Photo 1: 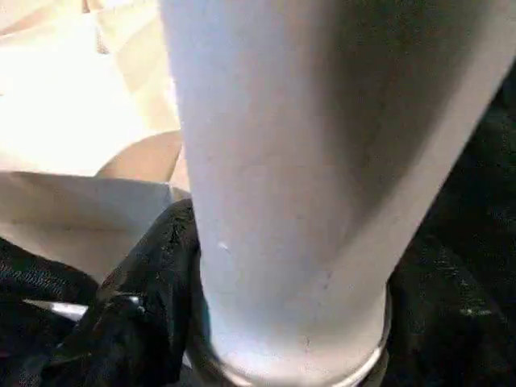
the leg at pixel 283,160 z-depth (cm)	4.5
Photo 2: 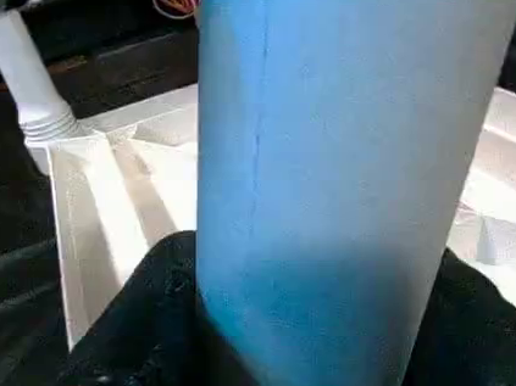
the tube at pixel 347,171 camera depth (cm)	6.2
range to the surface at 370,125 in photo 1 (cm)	4.1
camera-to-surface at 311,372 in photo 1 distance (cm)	7.6
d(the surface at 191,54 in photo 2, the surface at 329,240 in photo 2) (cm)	69.5
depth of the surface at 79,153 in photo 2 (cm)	40.7
